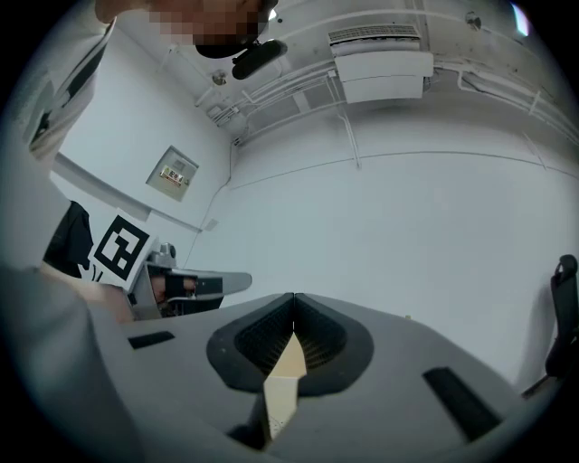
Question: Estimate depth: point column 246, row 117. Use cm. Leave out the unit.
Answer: 162.8

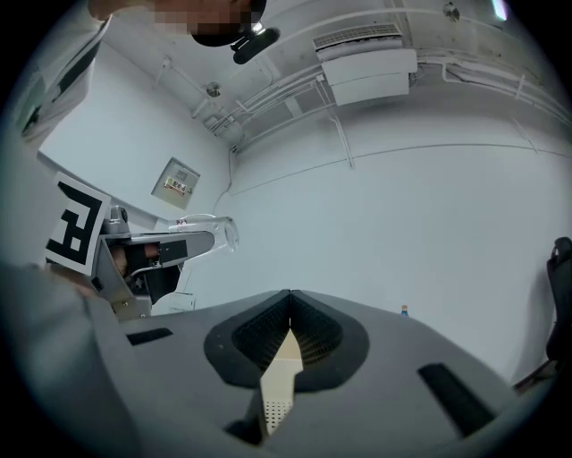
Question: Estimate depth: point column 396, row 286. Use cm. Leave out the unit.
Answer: 65.3

